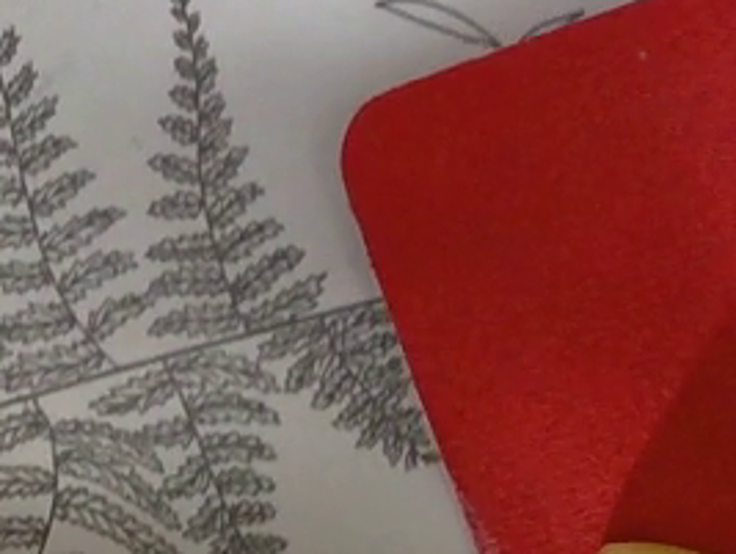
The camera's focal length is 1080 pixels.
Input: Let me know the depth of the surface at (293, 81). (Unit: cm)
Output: 10.0 cm
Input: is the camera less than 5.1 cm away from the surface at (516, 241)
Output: No
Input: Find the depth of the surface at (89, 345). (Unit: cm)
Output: 10.1 cm
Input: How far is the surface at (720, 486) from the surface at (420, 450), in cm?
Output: 2.5 cm
